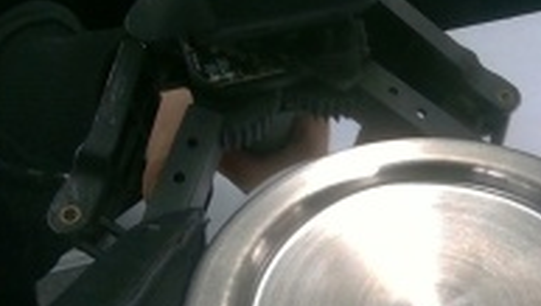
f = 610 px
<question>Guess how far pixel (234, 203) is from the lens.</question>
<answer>~40.8 centimeters</answer>
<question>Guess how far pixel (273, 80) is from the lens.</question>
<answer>~16.6 centimeters</answer>
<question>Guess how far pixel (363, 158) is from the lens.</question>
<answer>~9.3 centimeters</answer>
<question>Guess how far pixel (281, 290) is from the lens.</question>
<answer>~8.1 centimeters</answer>
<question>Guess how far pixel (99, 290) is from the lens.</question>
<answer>~7.5 centimeters</answer>
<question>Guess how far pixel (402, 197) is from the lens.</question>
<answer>~8.7 centimeters</answer>
